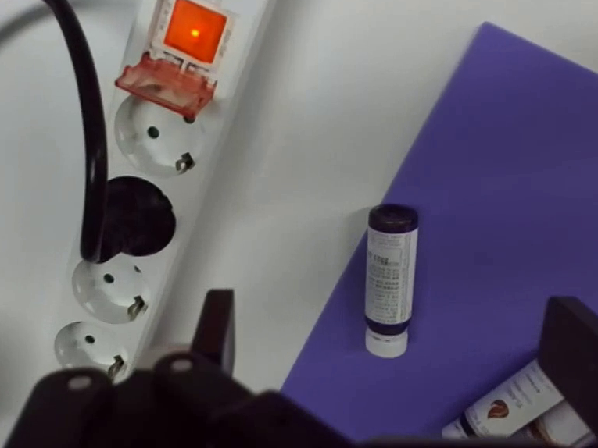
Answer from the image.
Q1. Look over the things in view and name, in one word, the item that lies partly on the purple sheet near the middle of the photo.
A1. Bottle

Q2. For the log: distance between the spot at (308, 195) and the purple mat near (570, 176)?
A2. 12.6 centimetres.

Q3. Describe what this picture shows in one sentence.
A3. A small dark bottle with a white label lies partly on a purple sheet on a white surface, near a white power strip with a lit switch and a black plug, with dark gripper parts at the bottom and right edges.

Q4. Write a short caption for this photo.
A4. Small bottle beside a power strip

